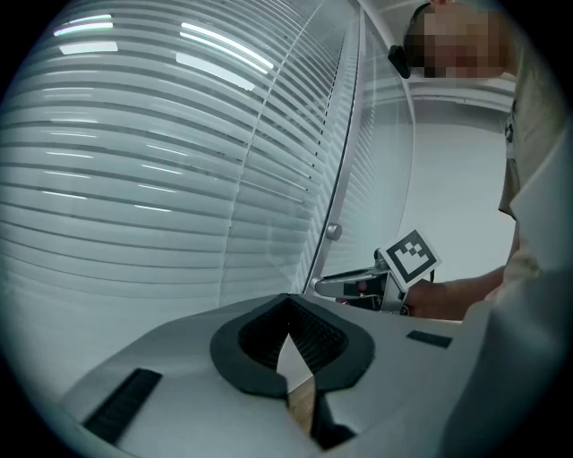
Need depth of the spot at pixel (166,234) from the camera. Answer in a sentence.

The spot at pixel (166,234) has a depth from the camera of 14.4 centimeters.

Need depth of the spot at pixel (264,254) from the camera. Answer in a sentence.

The spot at pixel (264,254) has a depth from the camera of 24.6 centimeters.

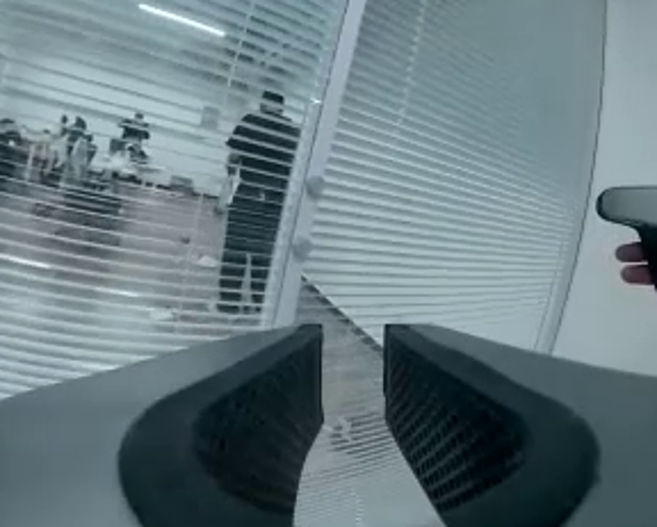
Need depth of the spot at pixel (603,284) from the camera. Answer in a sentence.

The spot at pixel (603,284) has a depth from the camera of 117.2 centimeters.

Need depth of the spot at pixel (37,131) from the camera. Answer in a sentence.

The spot at pixel (37,131) has a depth from the camera of 41.0 centimeters.

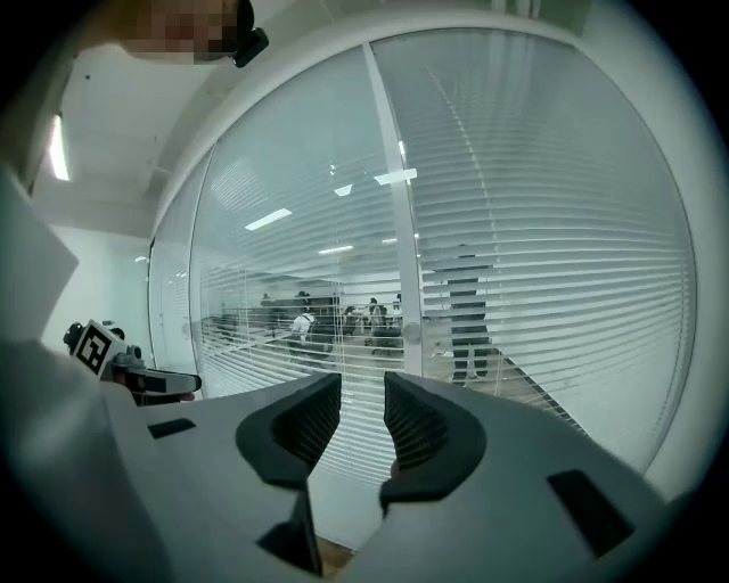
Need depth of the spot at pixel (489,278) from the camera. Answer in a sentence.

The spot at pixel (489,278) has a depth from the camera of 27.0 centimeters.

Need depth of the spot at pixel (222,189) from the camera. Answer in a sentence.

The spot at pixel (222,189) has a depth from the camera of 62.6 centimeters.

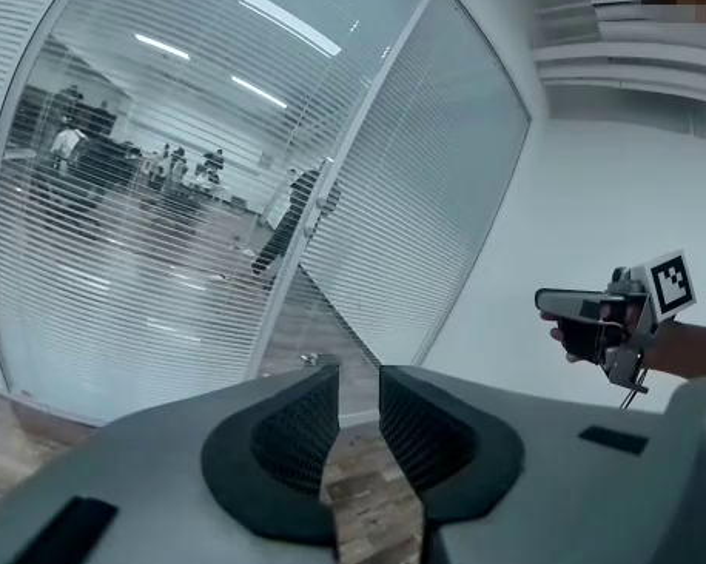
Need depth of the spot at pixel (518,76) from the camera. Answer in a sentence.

The spot at pixel (518,76) has a depth from the camera of 99.7 centimeters.

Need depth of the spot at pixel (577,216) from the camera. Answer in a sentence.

The spot at pixel (577,216) has a depth from the camera of 117.5 centimeters.

